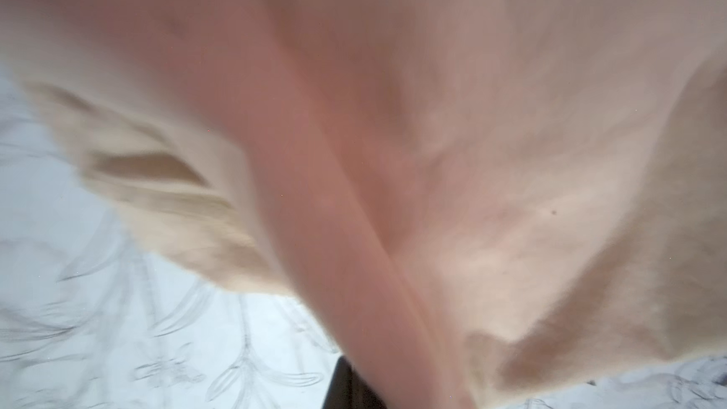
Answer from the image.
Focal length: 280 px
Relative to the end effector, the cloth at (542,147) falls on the right.
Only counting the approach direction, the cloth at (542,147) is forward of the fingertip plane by 32 millimetres.
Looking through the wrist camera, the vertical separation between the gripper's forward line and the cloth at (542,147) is 64 millimetres up.
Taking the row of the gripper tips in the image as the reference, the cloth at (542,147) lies above it.
